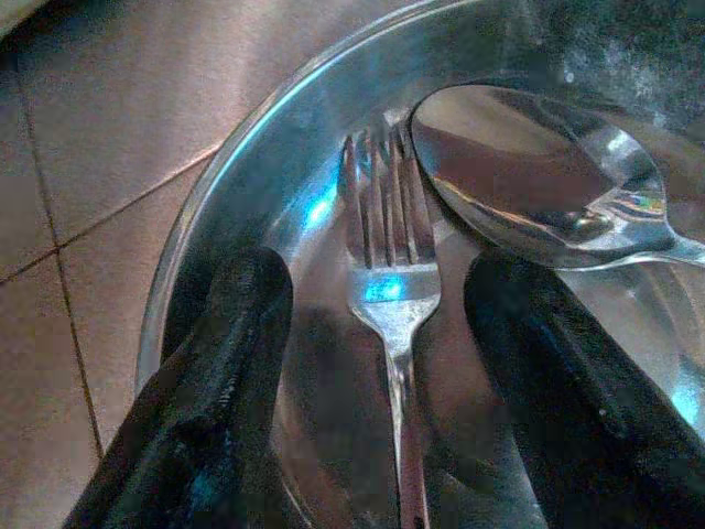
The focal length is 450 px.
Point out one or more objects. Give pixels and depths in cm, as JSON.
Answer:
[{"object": "spoon", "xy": [529, 187], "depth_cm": 11.0}, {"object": "fork", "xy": [388, 259], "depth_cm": 11.1}]

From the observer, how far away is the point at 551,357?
0.225 feet

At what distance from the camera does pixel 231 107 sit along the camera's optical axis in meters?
0.158

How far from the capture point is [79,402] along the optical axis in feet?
0.426

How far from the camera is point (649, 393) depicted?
0.060 metres

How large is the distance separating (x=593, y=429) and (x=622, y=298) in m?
0.058

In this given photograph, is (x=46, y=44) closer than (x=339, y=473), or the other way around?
(x=339, y=473)

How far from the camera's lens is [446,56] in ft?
0.400

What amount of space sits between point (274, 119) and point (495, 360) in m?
0.079

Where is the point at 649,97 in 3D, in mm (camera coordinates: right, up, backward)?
(76, 44, -115)

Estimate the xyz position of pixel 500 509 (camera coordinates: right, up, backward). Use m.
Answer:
(0.031, -0.051, -0.094)

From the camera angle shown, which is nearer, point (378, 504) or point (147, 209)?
point (378, 504)

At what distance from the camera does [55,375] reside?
135 millimetres

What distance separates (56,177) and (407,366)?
5.80 inches

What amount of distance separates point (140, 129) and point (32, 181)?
44 millimetres

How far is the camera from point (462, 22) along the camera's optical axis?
4.47 inches

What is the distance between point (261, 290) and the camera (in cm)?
8.3

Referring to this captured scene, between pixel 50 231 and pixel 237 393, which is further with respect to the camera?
pixel 50 231
